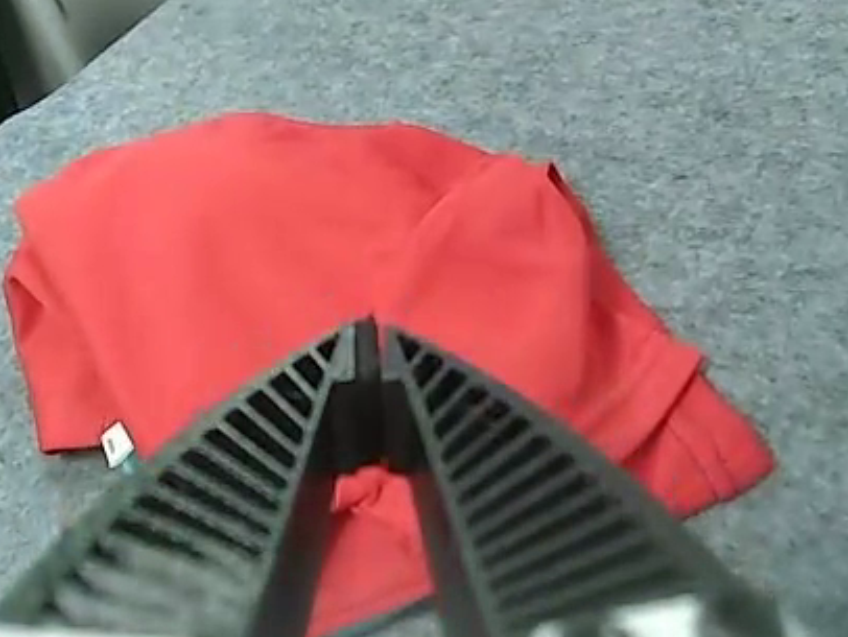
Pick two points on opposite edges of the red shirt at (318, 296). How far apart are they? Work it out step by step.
True size ≈ 23.2 cm
Edges: (10, 265), (668, 332)
Size in the image = √((668 − 10)² + (332 − 265)²) = 661 px
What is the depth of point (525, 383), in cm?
25.4
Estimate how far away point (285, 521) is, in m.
0.09
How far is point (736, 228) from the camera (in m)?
0.32
